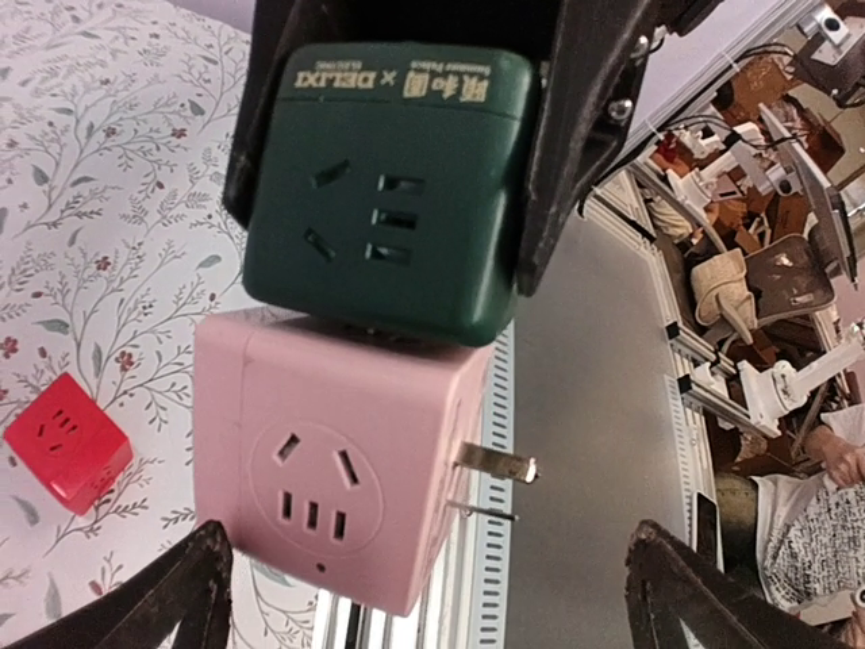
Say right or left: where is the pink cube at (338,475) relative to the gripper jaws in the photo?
left
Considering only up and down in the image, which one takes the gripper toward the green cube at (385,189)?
up
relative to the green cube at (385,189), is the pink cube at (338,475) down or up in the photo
down
